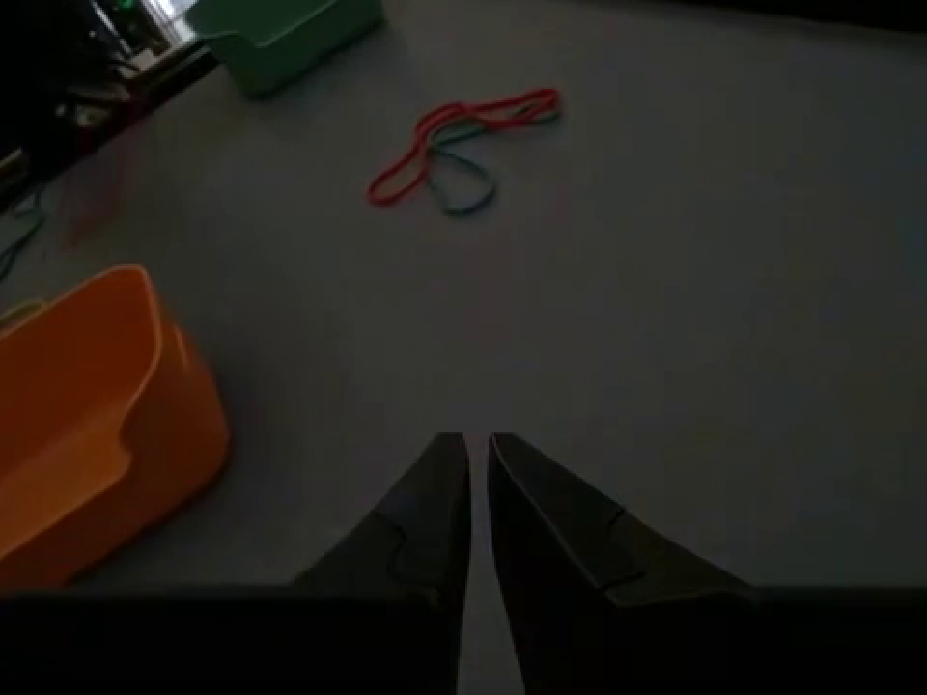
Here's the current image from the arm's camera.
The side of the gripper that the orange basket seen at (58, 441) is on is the left.
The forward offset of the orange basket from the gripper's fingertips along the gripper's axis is 0.171 m.
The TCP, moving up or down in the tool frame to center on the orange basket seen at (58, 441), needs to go 0.091 m down.
